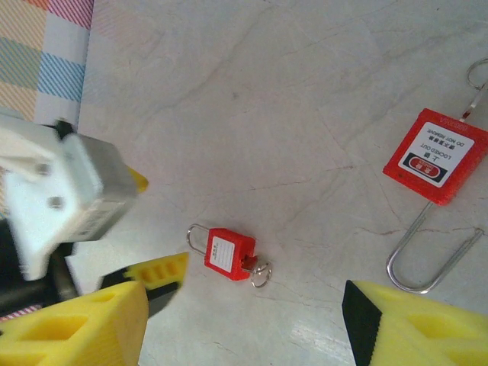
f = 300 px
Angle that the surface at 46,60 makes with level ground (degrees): 90°
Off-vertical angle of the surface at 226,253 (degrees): 88°
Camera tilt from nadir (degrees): 43°
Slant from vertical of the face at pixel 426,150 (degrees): 89°
